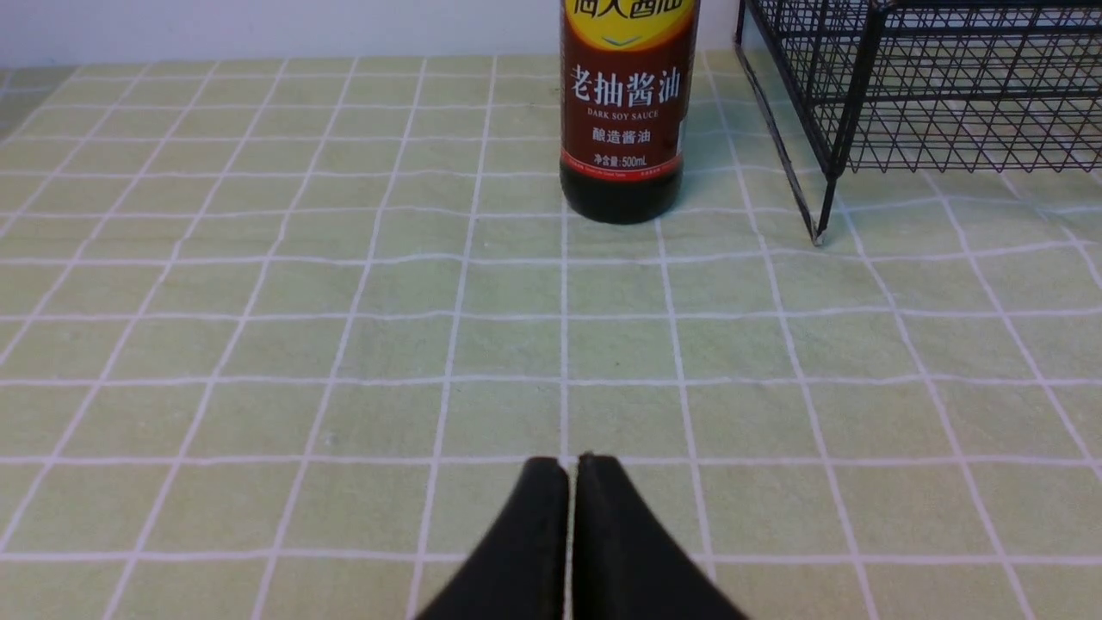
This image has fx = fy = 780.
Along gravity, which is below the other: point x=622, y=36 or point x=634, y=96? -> point x=634, y=96
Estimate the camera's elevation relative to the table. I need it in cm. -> 24.2cm
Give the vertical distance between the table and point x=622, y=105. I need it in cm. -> 6.8cm
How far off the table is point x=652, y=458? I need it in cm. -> 0.0cm
